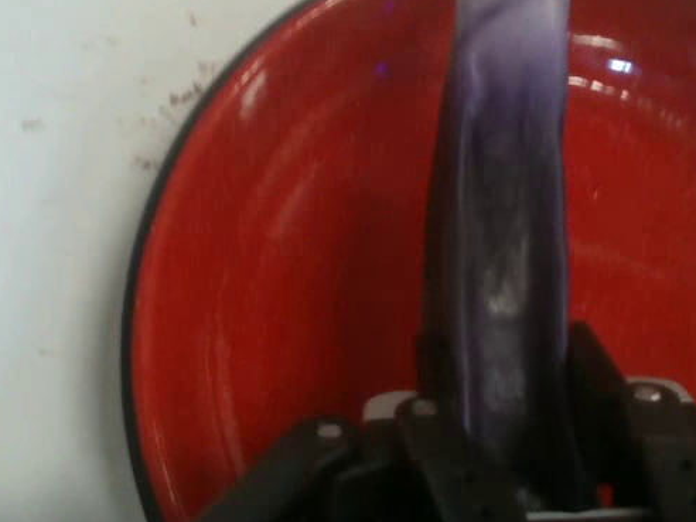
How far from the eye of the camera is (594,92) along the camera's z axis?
0.287 metres

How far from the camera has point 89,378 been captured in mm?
249

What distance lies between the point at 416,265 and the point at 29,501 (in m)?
0.129

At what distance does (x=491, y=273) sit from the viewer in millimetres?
172

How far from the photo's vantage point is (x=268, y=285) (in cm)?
25.5

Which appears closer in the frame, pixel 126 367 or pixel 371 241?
pixel 126 367

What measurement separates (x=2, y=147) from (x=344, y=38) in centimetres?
11.0

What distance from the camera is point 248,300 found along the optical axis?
9.91 inches

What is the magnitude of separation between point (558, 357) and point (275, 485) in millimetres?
73

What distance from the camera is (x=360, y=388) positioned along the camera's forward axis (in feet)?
0.827

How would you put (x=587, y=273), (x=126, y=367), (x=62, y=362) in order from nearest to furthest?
(x=126, y=367), (x=62, y=362), (x=587, y=273)

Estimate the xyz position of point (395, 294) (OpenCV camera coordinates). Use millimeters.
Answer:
(14, 10, 261)

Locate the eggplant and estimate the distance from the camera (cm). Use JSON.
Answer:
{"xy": [505, 248], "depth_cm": 17.3}

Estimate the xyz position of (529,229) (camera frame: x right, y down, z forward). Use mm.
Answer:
(37, -6, 173)

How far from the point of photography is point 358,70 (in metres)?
0.267

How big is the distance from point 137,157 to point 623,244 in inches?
6.14

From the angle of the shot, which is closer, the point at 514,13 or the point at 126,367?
the point at 514,13

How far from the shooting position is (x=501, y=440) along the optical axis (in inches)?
6.60
